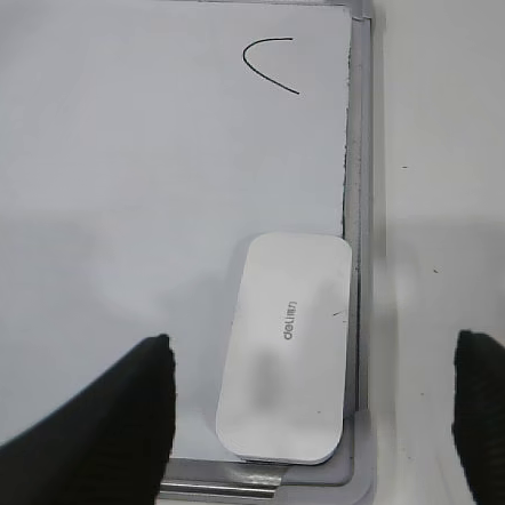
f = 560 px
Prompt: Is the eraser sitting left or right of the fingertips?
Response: Left.

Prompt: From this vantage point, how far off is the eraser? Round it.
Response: 0.29 meters.

